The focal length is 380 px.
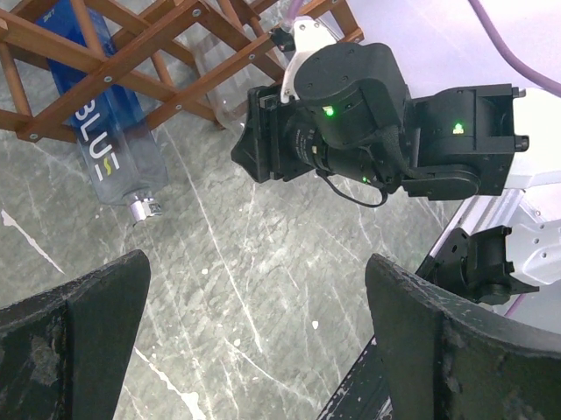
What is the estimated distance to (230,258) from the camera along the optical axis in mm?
488

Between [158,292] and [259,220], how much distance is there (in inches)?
6.40

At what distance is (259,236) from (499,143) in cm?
31.6

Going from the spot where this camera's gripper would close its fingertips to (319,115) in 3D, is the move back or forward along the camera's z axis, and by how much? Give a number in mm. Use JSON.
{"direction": "forward", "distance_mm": 128}

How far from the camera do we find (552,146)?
10.33 inches

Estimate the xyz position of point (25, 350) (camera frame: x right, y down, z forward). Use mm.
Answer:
(-50, 28, 72)

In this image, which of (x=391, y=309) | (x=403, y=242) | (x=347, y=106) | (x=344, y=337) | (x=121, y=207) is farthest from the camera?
(x=403, y=242)

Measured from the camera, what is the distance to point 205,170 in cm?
51.9

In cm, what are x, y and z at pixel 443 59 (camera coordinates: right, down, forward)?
(28.4, -26.1, 66.1)

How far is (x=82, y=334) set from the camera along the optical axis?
0.09 m

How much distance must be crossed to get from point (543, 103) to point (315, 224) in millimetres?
324

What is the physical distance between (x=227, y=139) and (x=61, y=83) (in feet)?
0.72

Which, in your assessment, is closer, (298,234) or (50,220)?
(50,220)

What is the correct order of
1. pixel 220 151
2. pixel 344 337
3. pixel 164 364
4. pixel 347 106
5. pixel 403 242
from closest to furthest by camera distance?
1. pixel 347 106
2. pixel 164 364
3. pixel 344 337
4. pixel 220 151
5. pixel 403 242

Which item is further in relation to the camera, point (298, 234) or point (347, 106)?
point (298, 234)

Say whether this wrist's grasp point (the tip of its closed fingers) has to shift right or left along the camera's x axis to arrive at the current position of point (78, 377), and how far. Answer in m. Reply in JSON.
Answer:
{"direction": "left", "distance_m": 0.041}

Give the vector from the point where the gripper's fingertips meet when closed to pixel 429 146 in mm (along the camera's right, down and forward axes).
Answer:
(123, -67, 141)

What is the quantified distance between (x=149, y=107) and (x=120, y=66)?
120mm

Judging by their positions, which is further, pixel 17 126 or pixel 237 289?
pixel 237 289

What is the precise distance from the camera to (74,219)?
43.8 cm

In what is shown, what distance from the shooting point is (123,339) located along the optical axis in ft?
0.40

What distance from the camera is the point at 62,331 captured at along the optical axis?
0.09m

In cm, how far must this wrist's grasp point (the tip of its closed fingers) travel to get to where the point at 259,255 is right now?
35.7

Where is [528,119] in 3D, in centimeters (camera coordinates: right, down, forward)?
(17.6, -6.5, 27.1)

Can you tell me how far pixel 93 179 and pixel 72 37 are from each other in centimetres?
16.4

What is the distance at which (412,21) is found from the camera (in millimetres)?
654

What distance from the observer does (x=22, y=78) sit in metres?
0.47
